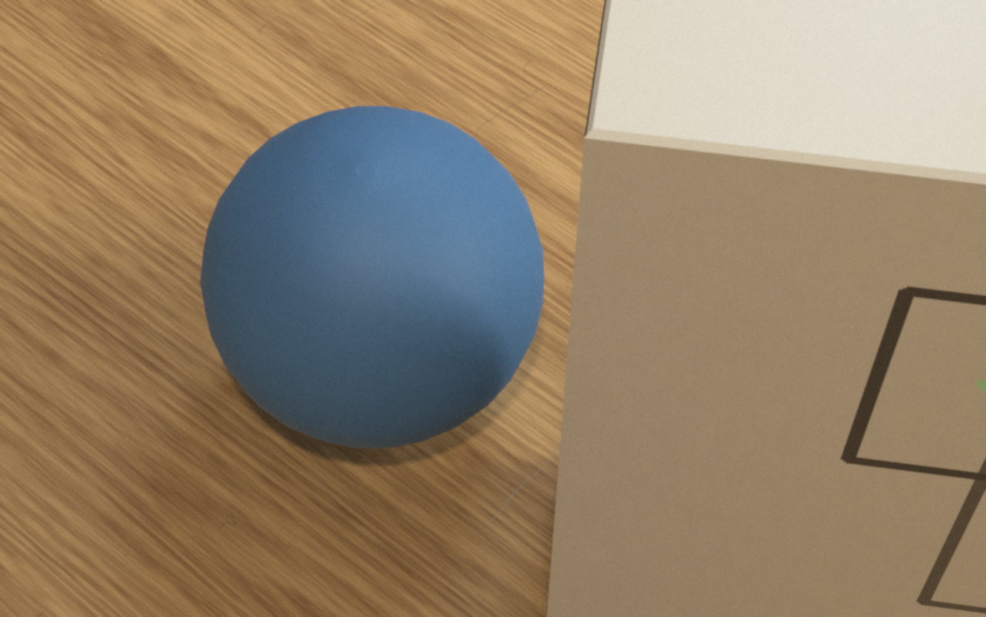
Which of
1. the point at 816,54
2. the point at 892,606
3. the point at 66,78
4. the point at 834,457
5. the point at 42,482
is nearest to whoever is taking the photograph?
the point at 816,54

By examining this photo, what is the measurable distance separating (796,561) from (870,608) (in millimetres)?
18

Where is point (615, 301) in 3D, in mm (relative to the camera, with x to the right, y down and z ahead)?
(15, -1, 213)

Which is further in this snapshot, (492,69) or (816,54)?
(492,69)

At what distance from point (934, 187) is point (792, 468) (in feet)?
0.206

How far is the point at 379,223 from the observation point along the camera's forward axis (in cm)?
31.5

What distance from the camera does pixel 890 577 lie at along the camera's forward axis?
26.1cm

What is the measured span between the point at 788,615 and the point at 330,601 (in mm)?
104

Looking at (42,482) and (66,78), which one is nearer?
(42,482)

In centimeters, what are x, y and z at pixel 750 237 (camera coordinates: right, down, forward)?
(2.9, -0.8, 19.9)

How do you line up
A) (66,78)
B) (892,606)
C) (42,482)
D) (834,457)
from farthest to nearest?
(66,78) → (42,482) → (892,606) → (834,457)

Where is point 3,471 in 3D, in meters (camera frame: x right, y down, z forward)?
(-0.099, 0.033, 0.360)

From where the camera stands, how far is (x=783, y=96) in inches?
7.54

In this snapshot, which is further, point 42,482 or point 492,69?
point 492,69

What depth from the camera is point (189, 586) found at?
0.347 metres

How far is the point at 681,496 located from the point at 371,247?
0.088 metres

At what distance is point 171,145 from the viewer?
0.408 meters

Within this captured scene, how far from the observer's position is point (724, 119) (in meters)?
0.190

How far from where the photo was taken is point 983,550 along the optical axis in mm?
251

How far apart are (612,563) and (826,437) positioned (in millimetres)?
51

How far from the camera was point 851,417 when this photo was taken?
22.7 cm

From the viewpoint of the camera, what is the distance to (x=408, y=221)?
316mm
